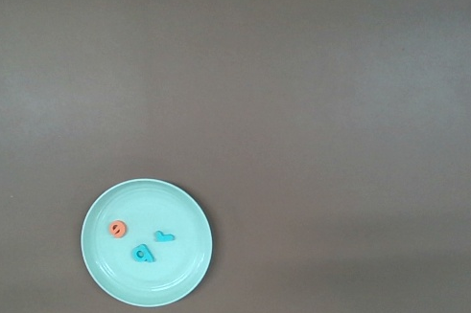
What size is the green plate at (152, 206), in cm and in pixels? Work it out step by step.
True size: about 19.7 cm
Opposite edges: (82, 243), (211, 243)
Size in pixels = 211 - 82 = 129 px
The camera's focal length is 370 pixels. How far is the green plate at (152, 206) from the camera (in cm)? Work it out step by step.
Depth = focal length * true size / size in pixels = 370 * 19.7 / 129 = 56.5 cm
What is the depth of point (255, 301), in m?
0.59
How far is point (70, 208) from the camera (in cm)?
58.4
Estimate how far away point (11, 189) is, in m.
0.58
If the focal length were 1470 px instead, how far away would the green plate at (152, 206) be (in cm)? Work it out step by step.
Depth = focal length * true size / size in pixels = 1470 * 19.7 / 129 = 224.5 cm
